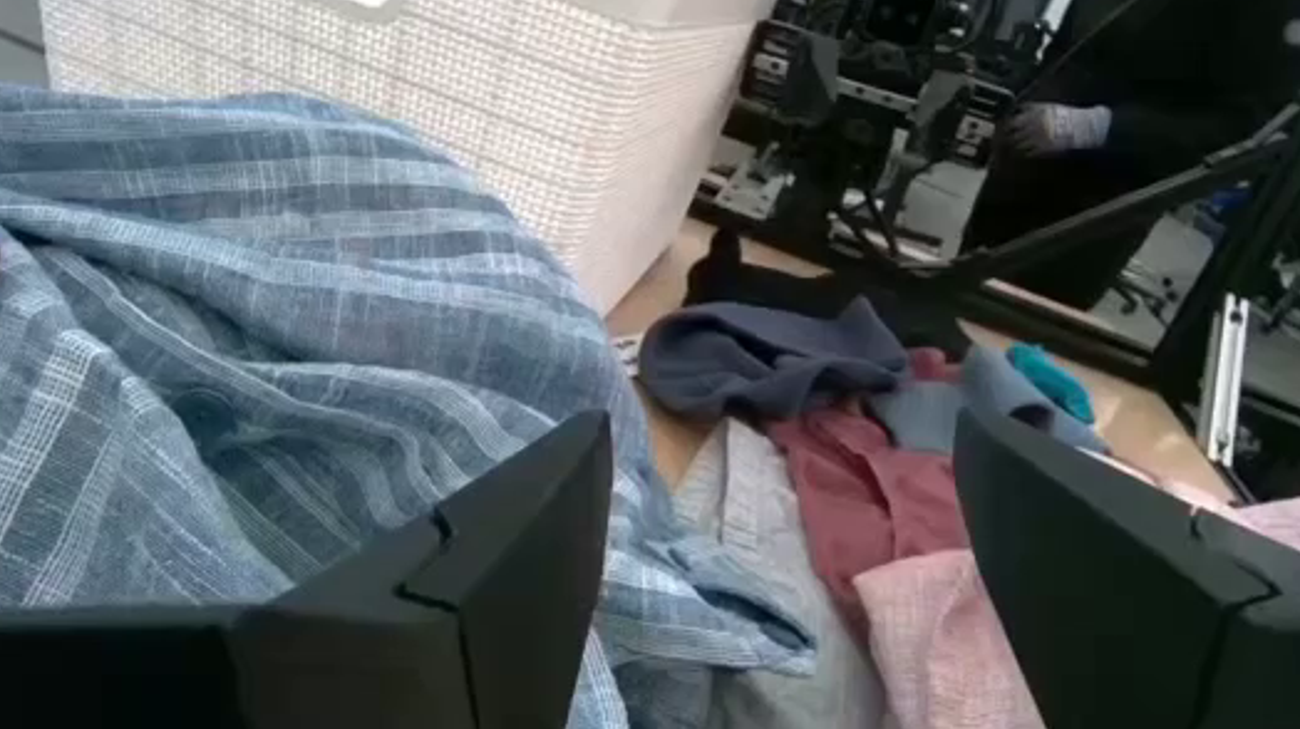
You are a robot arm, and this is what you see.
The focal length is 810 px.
Operator: What is the longest dimension of the navy cloth at pixel (738, 360)? No need to be exact. Tell me briefly.
Robot: I'd say 16 centimetres.
Operator: Give me the depth of the maroon cloth at pixel (877, 489). No need to be exact. Tell me briefly.
Robot: It's 40 centimetres away.
Operator: Distance between the navy cloth at pixel (738, 360) and the white basket at pixel (430, 1) please
No need to be exact. Tell me briefly.
Robot: About 24 centimetres.
